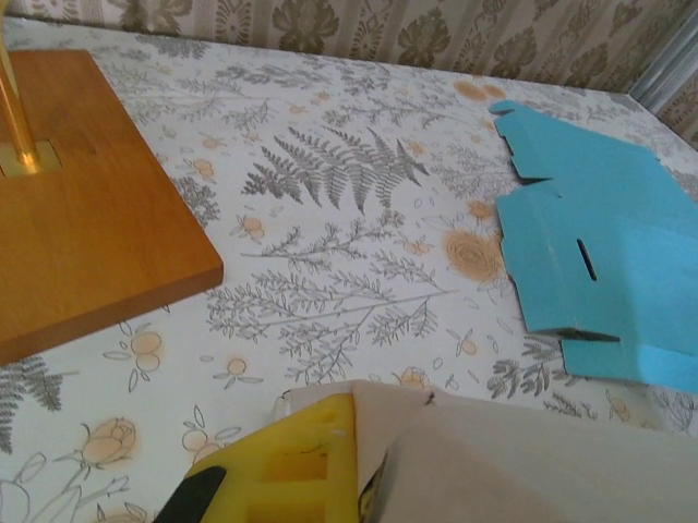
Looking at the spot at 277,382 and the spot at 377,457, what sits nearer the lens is the spot at 377,457.
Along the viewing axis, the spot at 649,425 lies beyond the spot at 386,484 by 7.6 in.
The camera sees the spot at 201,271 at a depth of 8.2 in.
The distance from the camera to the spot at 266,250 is 10.0 in.
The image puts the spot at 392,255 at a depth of 11.0 in.
